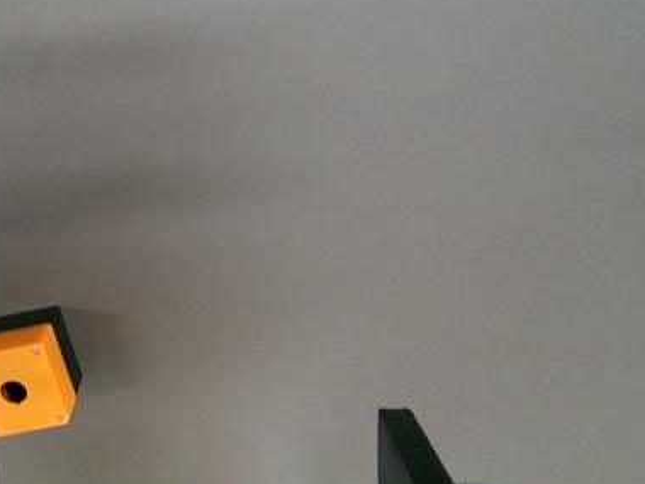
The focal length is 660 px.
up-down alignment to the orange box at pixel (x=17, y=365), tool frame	128 millimeters down.
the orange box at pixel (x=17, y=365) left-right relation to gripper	Left.
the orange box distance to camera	521 millimeters.
